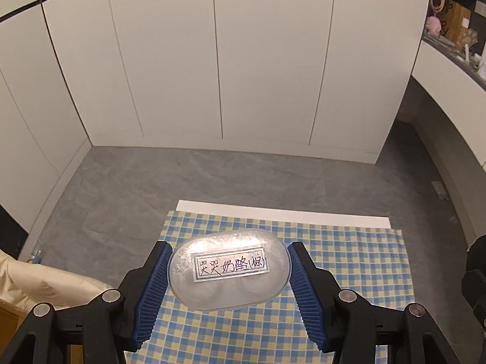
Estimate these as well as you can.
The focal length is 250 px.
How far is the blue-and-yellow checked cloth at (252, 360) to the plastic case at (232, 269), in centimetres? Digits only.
38.2
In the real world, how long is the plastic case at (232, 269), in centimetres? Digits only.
5.7
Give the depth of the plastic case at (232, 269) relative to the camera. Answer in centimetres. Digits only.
10.7
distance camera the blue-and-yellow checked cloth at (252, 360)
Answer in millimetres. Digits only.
368
